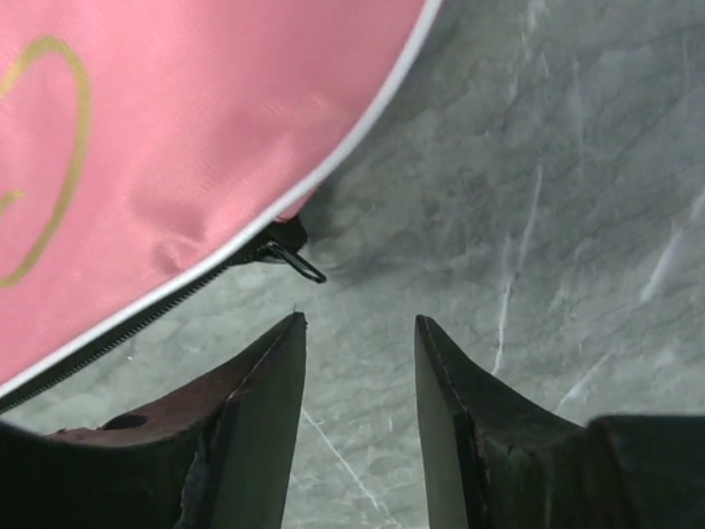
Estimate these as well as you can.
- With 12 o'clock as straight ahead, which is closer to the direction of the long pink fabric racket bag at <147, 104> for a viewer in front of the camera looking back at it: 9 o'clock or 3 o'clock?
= 3 o'clock
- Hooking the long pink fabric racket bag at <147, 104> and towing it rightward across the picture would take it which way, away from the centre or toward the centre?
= toward the centre
